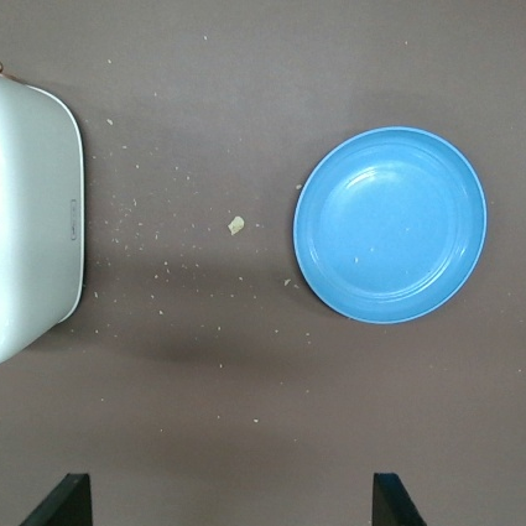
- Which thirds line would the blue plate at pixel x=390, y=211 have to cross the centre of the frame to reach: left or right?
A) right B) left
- B
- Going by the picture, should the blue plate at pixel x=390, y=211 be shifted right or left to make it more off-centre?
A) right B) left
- A
